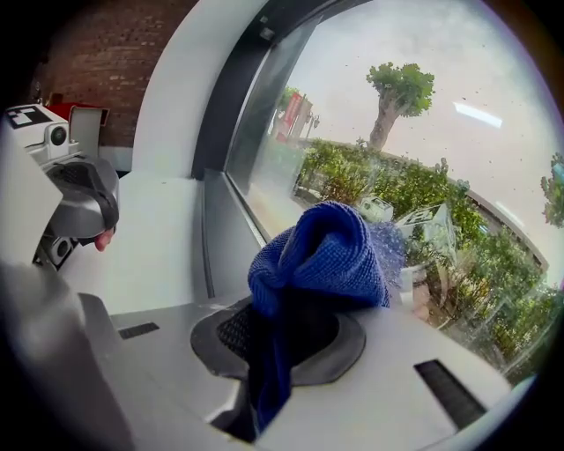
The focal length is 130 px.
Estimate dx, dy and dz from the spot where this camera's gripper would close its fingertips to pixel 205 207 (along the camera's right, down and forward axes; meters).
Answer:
(-0.155, -0.087, 0.146)

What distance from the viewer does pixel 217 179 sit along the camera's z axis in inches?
15.60

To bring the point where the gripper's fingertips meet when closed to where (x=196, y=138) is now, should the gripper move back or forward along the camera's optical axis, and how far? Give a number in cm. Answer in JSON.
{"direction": "forward", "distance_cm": 27.3}

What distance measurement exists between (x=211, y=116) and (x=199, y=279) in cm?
49.9

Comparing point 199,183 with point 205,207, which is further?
point 199,183

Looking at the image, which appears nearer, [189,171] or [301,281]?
[301,281]

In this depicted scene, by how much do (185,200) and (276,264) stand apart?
1.226 ft

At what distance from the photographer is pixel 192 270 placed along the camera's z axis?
0.180m

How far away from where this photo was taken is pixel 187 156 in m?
0.399

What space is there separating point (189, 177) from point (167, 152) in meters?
0.124

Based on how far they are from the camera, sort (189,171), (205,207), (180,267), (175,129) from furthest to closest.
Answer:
(189,171), (175,129), (205,207), (180,267)

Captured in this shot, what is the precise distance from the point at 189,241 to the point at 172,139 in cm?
41.5

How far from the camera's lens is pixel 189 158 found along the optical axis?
1.336 ft

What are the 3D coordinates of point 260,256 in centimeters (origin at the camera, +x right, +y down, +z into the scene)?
(-1.6, 2.2, 8.6)

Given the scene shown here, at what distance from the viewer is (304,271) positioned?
0.066 meters

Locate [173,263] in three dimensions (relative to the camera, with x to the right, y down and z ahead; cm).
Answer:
(-17.9, 6.5, 17.4)

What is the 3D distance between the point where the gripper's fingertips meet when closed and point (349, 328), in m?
0.073

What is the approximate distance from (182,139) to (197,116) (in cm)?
9.7

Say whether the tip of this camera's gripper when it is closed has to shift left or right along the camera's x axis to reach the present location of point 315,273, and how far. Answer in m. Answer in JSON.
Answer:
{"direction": "right", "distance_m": 0.023}

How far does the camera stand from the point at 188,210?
0.292 m

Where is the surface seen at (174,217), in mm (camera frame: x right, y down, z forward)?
(-253, -15, 255)

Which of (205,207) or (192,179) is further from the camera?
(192,179)

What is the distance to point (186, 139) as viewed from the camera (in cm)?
36.7

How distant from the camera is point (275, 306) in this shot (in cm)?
7.3

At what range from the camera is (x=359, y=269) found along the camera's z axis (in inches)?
2.14

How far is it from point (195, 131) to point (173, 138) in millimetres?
85

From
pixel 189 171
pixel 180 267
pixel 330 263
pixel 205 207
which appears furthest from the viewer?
pixel 189 171
